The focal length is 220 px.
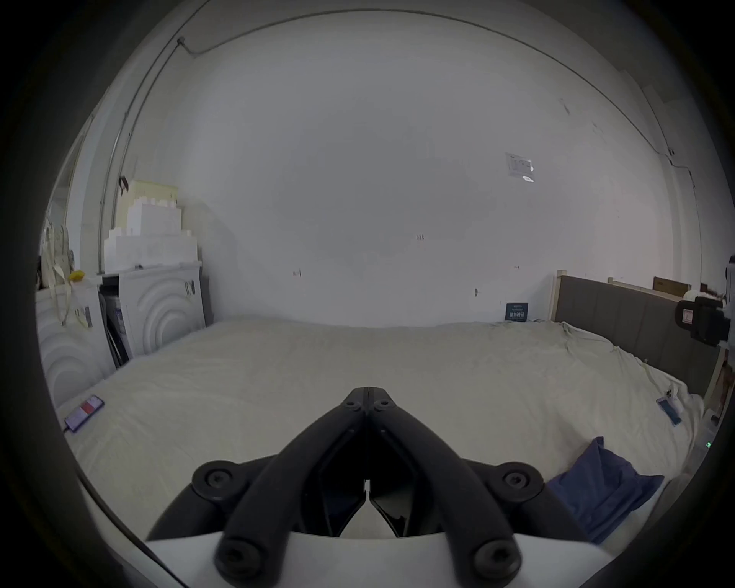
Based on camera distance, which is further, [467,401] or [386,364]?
[386,364]

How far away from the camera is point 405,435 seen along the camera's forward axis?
6.7 cm

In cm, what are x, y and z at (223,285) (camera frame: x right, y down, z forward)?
(-89.5, -5.8, 115.6)

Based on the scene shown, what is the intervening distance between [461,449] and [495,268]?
1.046 metres

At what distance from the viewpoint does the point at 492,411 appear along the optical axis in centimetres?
42.5

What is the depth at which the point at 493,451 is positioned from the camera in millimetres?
306

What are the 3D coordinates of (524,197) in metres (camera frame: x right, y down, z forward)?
(0.948, -0.589, 1.010)

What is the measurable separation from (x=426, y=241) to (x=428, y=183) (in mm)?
317

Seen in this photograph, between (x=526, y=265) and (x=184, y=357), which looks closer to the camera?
(x=184, y=357)

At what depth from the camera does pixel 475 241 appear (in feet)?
3.525

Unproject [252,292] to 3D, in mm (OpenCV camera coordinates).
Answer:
(-677, -12, 1156)

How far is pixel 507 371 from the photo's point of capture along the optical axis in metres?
0.591

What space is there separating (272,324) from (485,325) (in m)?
1.121

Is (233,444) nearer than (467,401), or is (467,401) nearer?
(233,444)

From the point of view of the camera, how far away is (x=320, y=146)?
999mm

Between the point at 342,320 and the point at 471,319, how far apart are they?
0.724 metres

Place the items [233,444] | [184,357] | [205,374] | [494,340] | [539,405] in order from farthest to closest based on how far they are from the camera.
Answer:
[494,340] > [184,357] > [205,374] > [539,405] > [233,444]

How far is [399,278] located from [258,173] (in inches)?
39.79

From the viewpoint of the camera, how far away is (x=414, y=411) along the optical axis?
18.03 inches

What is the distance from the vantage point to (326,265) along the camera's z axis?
3.666ft

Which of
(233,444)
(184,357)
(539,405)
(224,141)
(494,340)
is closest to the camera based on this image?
(233,444)

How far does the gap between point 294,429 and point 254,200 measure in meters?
1.177

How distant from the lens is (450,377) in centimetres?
59.8
